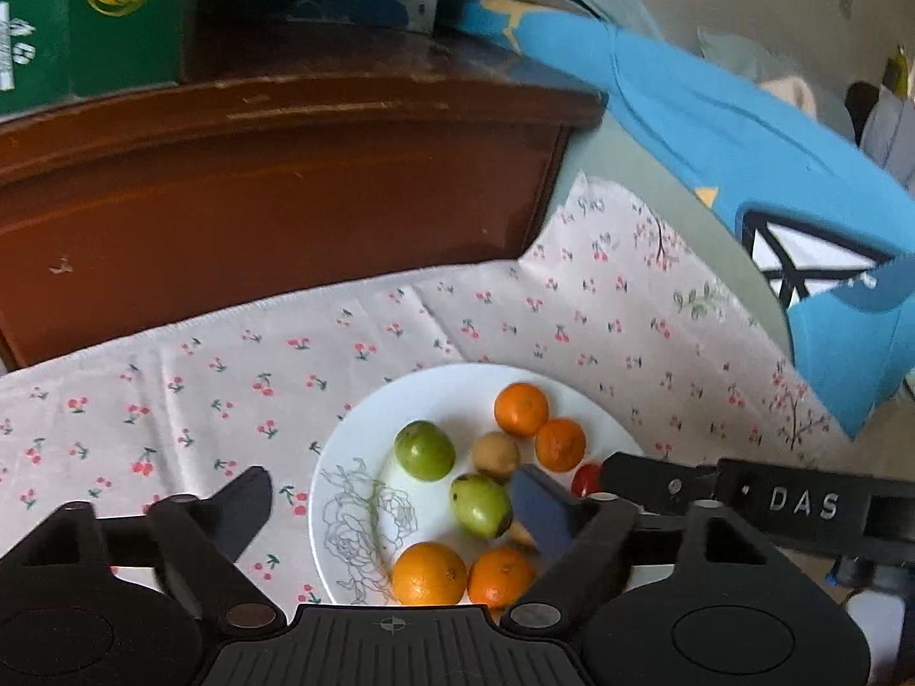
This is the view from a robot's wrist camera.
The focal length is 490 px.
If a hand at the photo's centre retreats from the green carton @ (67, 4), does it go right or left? right
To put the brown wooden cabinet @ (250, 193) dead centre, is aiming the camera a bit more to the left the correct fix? yes
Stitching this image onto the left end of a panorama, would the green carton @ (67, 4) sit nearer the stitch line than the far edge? no
